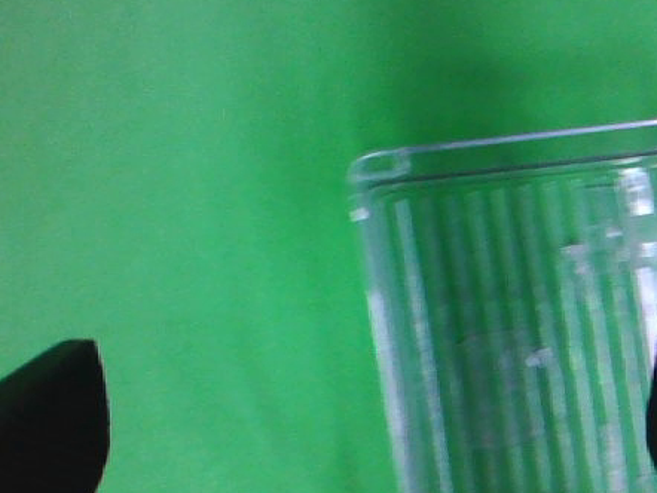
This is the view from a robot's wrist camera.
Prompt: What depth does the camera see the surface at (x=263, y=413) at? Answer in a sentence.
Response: It's about 13.1 inches away.

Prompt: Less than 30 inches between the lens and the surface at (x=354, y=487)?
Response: yes

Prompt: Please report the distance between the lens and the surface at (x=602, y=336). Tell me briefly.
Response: 12.5 inches, roughly.

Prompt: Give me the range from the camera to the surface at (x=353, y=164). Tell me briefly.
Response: 12.5 inches, roughly.

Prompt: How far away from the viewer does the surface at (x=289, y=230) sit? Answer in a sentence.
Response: The depth is 12.7 inches.

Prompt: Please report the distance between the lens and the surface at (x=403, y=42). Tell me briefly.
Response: Somewhere near 12.2 inches.

